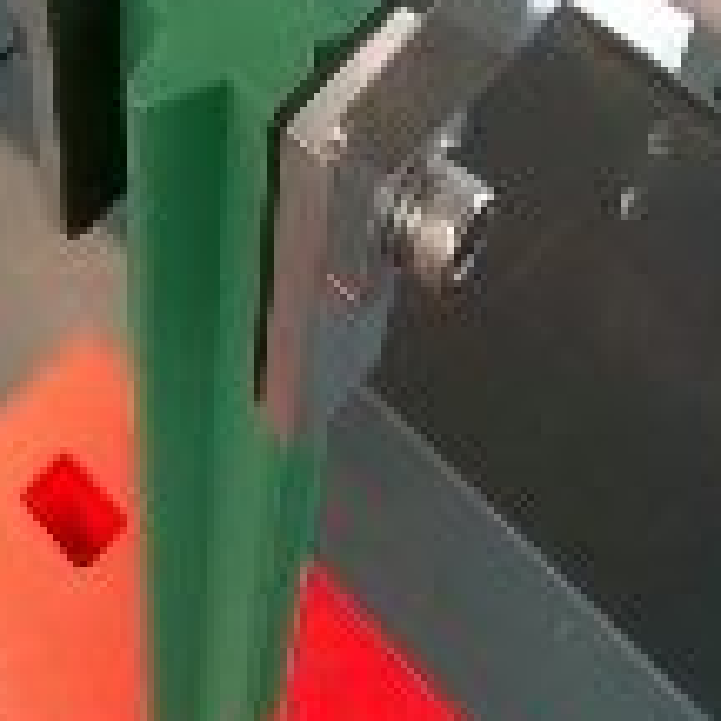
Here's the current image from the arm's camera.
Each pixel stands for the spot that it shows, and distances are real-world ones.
The Euclidean distance from pixel [90, 657] to pixel [637, 143] measures 22.3 cm.
Pixel [463, 23] lies at roughly 10.8 cm from the camera.
Seen from the camera, pixel [637, 143] lies at a depth of 36.9 cm.
Judging by eye, pixel [657, 657] is 44.1 cm from the camera.
In camera coordinates, pixel [96, 297] has a depth of 49.1 cm.
The segment joining pixel [96, 297] and pixel [270, 303] has a length of 37.5 cm.
From where the picture was taken, pixel [270, 303] is about 13.4 cm away.
